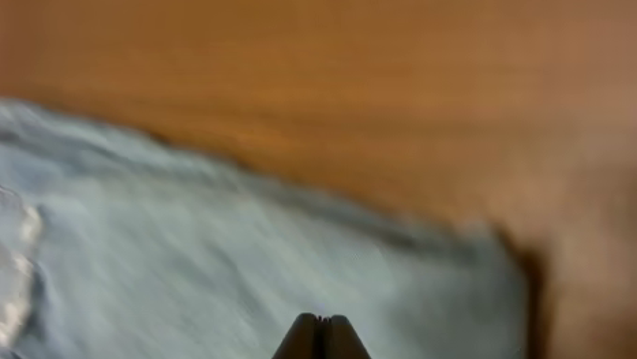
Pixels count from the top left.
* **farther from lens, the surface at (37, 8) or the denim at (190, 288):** the surface at (37, 8)
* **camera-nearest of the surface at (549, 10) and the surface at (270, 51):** the surface at (549, 10)
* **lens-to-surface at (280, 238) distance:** 19.3 centimeters
